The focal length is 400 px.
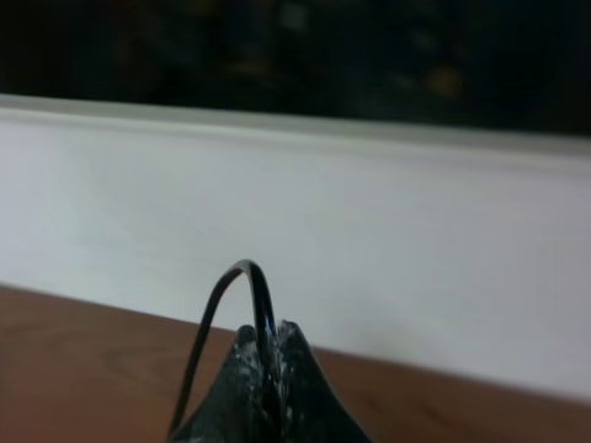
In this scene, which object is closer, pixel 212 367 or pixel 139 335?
pixel 212 367

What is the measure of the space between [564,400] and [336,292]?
1.242ft

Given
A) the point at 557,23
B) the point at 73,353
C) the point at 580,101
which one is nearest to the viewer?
the point at 557,23

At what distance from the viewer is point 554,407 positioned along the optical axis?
0.623 meters

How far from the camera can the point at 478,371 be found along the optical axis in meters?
0.655

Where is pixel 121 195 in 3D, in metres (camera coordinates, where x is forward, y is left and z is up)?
(0.605, 0.273, 0.041)

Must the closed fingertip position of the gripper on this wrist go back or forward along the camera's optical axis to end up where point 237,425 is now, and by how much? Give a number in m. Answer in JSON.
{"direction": "back", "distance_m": 0.035}

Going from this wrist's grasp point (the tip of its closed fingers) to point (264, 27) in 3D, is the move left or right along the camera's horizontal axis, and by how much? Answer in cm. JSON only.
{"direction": "left", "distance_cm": 3.2}

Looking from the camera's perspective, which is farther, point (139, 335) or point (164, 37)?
point (139, 335)

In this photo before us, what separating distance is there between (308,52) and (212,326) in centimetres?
48.4

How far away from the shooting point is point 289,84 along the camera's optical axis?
535mm

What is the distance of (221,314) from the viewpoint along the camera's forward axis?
0.697 m

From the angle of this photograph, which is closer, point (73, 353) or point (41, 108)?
point (41, 108)

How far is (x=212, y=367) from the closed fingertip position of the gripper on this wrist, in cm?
59.8

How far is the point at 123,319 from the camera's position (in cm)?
72.1

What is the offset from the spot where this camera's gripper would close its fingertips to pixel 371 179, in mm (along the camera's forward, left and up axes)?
(434, -105, 90)

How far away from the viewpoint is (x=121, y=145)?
562mm

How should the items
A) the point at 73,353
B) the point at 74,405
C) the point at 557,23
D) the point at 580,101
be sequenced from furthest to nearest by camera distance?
the point at 73,353 → the point at 74,405 → the point at 580,101 → the point at 557,23

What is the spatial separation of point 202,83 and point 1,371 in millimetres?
561

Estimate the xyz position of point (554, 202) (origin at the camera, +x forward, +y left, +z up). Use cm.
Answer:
(50.7, -31.1, 2.3)

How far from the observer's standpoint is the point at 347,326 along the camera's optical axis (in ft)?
2.156

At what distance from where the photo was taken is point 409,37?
1.603 ft

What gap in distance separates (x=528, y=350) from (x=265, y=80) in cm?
54.8

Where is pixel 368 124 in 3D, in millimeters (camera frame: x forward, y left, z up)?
(537, -95, 128)

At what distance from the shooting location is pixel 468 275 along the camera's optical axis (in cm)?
57.4

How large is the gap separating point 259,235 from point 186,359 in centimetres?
25.0

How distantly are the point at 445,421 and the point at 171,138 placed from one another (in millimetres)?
561
